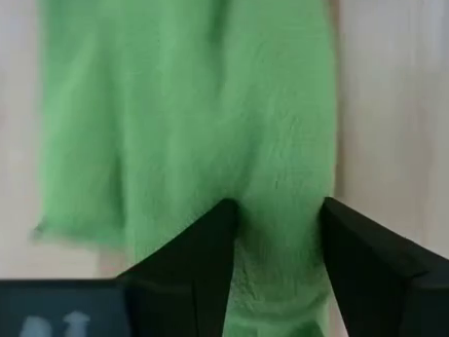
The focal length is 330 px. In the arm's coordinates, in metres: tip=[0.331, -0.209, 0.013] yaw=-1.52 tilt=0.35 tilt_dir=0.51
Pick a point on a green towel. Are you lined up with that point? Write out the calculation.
Green towel: at (281, 225)
Spot straight below the gripper: (274, 213)
Offset right in the picture ≈ 0.003 m
Offset up in the picture ≈ -0.002 m
Picture right, in the arm's axes = (cos(yaw), sin(yaw)) = (cos(-1.52), sin(-1.52)) = (0.051, -0.999)
Picture up, in the arm's axes = (-sin(yaw), cos(yaw)) = (0.999, 0.051)
Move = offset right × picture right + offset up × picture up = 0.003 × (0.051, -0.999) + (-0.002) × (0.999, 0.051) = (-0.002, -0.003) m
New position = tip + move = (0.331, -0.209) + (-0.002, -0.003) = (0.329, -0.212) m
Length of the move = √((-0.002)² + (-0.003)²) = 0.004 m
Lined up (within 0.02 m)? 0.004 < 0.02, so yes
